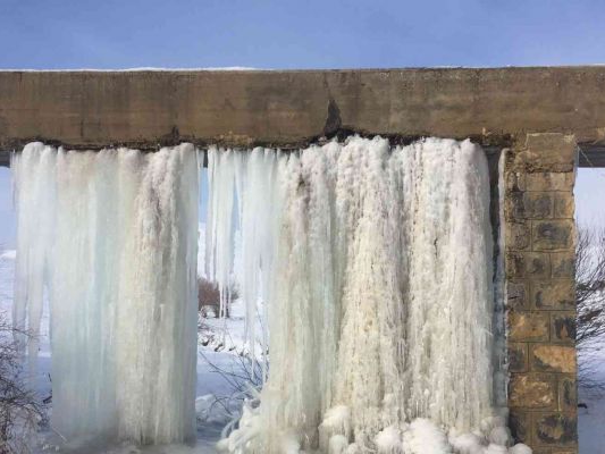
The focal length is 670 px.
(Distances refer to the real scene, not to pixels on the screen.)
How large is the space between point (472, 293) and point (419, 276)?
0.41m

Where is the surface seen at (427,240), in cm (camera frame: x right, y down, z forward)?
(94, 10, 510)

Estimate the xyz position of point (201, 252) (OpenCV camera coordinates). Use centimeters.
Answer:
(-402, 101, 2679)

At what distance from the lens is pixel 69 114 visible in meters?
5.32

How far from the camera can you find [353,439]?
4973 mm

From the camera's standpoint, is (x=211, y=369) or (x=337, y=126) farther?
(x=211, y=369)

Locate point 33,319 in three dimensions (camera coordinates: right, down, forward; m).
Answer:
(-2.24, 0.77, 5.60)

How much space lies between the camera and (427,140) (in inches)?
204

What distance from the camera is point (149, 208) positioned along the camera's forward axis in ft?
17.6

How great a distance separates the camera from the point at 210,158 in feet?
17.4

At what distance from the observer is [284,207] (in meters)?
5.23

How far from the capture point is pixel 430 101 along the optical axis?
202 inches

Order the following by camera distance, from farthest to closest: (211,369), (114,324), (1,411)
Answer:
(211,369), (114,324), (1,411)

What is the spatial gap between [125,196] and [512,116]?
3.09m

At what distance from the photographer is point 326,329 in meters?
5.15

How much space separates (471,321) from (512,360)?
16.5 inches

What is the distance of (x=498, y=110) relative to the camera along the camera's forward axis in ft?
16.7

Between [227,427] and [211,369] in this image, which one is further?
[211,369]

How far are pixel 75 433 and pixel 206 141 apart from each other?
8.57 ft

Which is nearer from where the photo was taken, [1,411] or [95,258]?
[1,411]

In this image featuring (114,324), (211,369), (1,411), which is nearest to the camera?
(1,411)

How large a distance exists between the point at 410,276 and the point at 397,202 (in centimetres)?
57

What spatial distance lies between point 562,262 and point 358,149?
1.73 meters
